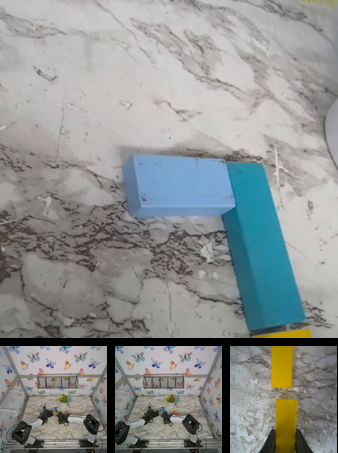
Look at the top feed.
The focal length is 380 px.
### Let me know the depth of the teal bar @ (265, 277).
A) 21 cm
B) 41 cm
A

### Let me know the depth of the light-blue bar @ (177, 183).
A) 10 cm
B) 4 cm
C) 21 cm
C

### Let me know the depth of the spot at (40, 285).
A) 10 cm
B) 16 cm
B

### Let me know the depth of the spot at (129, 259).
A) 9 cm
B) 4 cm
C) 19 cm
C

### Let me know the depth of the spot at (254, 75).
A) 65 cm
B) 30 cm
B

